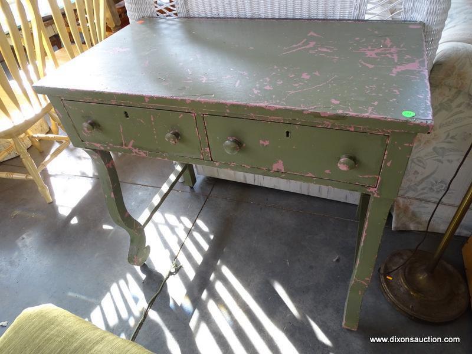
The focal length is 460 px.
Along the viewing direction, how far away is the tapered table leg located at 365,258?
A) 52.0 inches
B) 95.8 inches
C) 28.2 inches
A
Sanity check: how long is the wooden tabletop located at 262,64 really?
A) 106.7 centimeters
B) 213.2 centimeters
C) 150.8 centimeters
A
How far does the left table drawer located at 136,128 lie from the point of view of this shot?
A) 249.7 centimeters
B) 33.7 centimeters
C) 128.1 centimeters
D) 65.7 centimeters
C
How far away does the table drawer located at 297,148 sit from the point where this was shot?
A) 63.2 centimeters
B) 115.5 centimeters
B
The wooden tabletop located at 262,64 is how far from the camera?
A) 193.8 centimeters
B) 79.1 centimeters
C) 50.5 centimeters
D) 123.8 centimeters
D
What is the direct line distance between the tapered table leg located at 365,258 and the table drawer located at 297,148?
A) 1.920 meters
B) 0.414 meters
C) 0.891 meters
B
